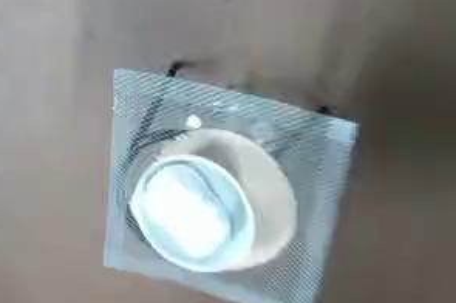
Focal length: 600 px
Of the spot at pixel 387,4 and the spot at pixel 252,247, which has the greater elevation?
The spot at pixel 252,247 is higher.
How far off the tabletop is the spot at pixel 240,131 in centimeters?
It's 12.6 cm up.
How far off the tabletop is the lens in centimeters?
It's 41.1 cm up.
